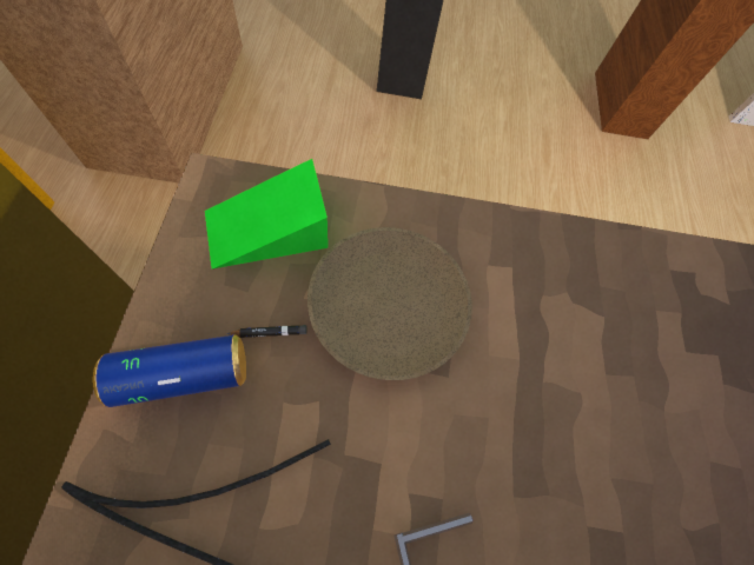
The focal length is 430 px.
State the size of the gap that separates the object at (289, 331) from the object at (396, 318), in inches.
0.3

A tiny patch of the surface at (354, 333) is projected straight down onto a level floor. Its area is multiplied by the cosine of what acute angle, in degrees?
1

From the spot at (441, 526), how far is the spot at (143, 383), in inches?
12.5

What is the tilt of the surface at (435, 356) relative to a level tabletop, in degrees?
28

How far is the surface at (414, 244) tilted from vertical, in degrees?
62

